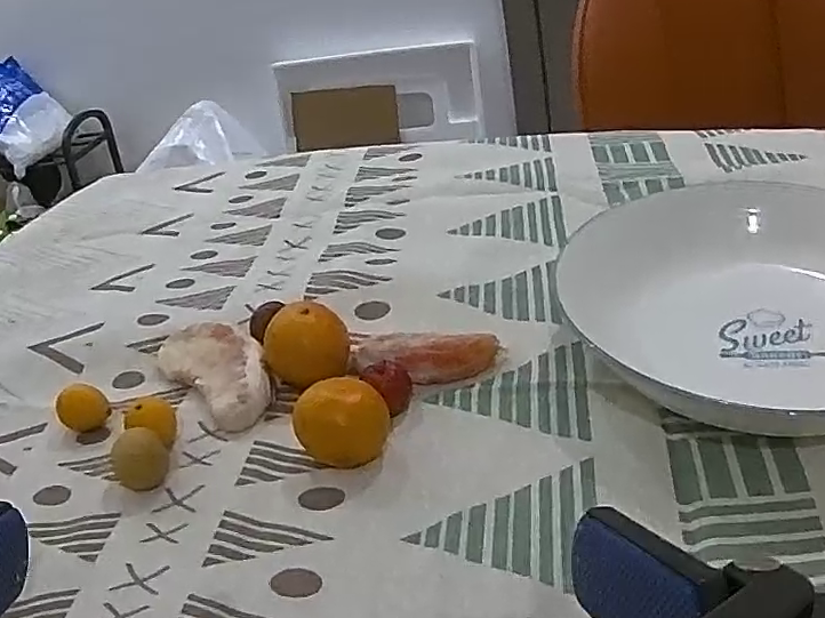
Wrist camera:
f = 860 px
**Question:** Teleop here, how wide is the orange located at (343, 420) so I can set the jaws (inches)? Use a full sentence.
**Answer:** The true width of the orange located at (343, 420) is 1.6 inches.

